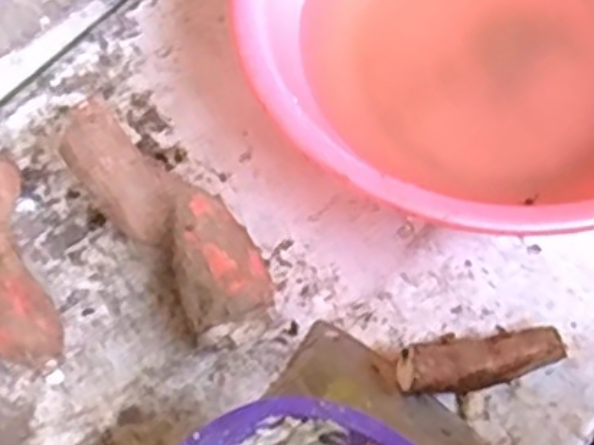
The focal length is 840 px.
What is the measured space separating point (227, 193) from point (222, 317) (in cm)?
13.3

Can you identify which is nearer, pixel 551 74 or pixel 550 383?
pixel 550 383

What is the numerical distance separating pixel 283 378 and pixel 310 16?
0.287 meters

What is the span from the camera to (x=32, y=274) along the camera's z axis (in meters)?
0.649

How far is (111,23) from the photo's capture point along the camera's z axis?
0.784 m

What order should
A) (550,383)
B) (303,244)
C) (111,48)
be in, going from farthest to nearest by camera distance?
(111,48) → (303,244) → (550,383)

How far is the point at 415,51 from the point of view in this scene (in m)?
0.703

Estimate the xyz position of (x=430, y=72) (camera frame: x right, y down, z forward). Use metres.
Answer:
(0.114, -0.128, 0.698)

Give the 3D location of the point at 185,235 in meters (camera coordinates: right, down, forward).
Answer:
(-0.076, 0.008, 0.610)

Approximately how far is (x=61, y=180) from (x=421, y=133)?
0.969 ft

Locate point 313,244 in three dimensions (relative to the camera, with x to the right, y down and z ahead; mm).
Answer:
(15, 16, 661)

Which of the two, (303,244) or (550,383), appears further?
(303,244)

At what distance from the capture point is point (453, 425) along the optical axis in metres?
0.572

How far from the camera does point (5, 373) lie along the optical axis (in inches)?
25.41

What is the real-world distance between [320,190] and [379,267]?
82 millimetres

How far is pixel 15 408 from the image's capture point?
633mm

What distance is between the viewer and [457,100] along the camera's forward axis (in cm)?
69.2

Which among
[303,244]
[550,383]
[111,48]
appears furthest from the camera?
[111,48]

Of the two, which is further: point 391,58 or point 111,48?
point 111,48

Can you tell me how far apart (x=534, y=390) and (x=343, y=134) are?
238mm

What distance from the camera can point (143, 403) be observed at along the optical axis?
62.0cm

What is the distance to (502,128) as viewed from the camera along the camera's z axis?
68.0 centimetres

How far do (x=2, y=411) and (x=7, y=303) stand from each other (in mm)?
76
